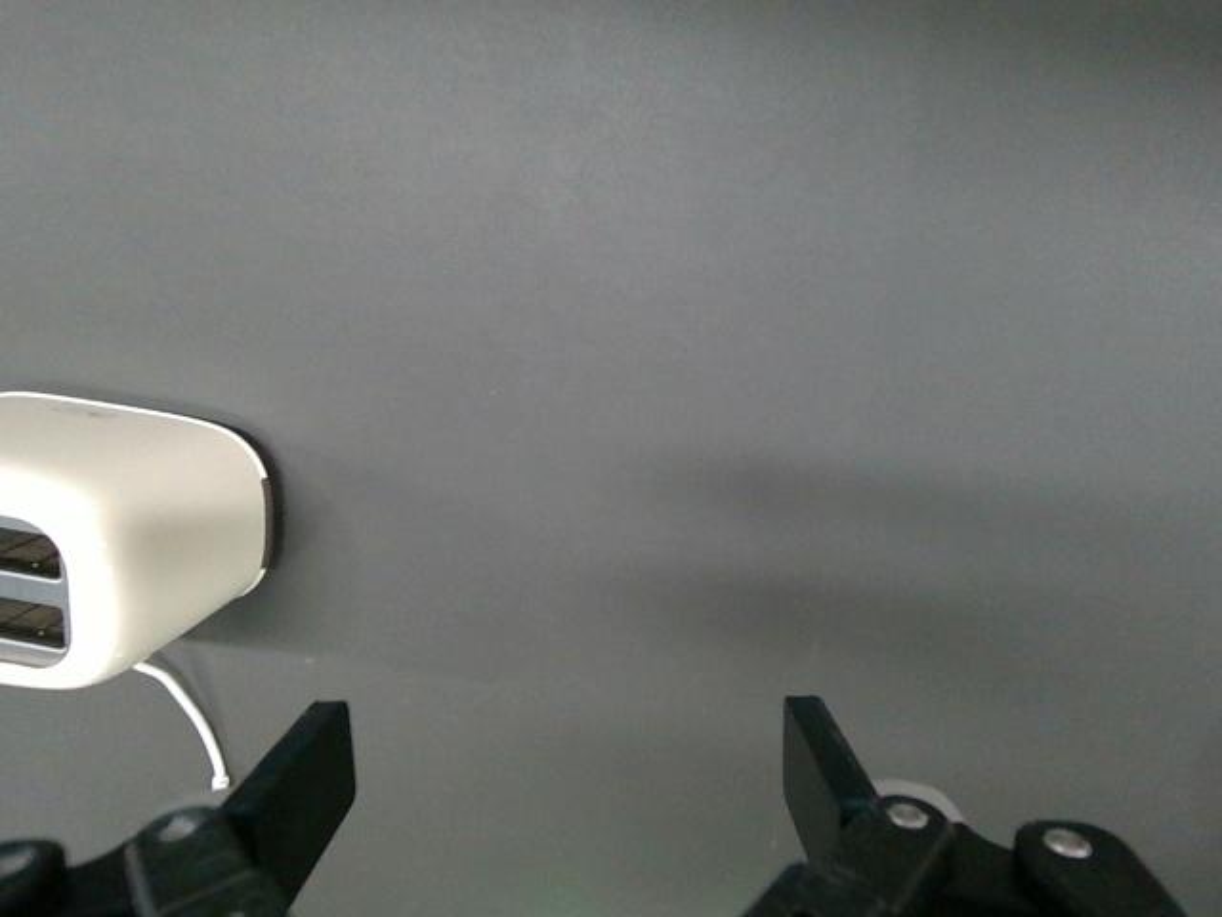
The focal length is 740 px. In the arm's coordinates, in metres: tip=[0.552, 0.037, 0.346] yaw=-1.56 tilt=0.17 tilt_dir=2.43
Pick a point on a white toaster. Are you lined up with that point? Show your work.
White toaster: pixel (113, 545)
Spot straight below the gripper: (657, 450)
Error right in the image ≈ -0.282 m
Error up in the image ≈ -0.022 m
Image right, in the arm's axes = (cos(yaw), sin(yaw)) = (cos(-1.56), sin(-1.56)) = (0.011, -1.000)
Image up, in the arm's axes = (-sin(yaw), cos(yaw)) = (1.000, 0.011)
Move = error right × image right + error up × image up = -0.282 × (0.011, -1.000) + (-0.022) × (1.000, 0.011) = (-0.025, 0.282) m
Target = tip + move = (0.552, 0.037) + (-0.025, 0.282) = (0.527, 0.319) m
Length of the move = √((-0.025)² + 0.282²) = 0.283 m
Lined up (within 0.02 m)? 0.283 ≥ 0.02, so no
